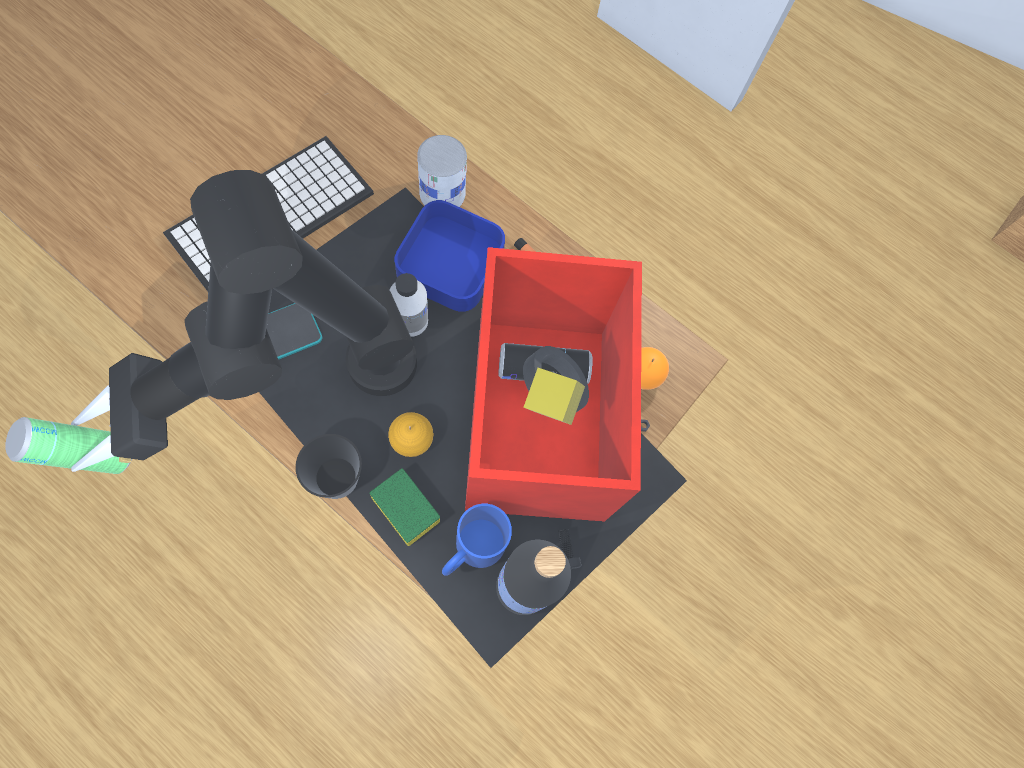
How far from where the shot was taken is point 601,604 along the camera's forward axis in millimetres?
1960

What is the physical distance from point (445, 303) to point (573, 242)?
0.24m

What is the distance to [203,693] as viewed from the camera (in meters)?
1.82

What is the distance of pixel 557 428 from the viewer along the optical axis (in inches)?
45.45

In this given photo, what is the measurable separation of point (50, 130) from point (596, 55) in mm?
1756

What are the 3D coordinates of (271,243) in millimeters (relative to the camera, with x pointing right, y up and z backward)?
(-212, 124, -689)

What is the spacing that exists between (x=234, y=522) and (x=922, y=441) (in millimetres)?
1859

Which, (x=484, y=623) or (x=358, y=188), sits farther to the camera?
(x=358, y=188)

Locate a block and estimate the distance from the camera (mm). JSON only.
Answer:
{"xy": [554, 396], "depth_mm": 978}

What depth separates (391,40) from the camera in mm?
2485

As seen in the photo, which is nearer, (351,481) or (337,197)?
(351,481)

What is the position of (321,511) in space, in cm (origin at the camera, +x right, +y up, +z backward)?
(-48.3, -32.3, -198.1)

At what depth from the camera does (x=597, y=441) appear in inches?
45.38

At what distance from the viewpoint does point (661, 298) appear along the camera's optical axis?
2257mm

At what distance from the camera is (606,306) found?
1117 millimetres

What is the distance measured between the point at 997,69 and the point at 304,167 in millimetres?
2521

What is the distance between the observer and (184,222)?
120.6 centimetres

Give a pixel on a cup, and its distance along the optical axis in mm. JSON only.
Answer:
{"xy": [329, 466], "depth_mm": 1108}
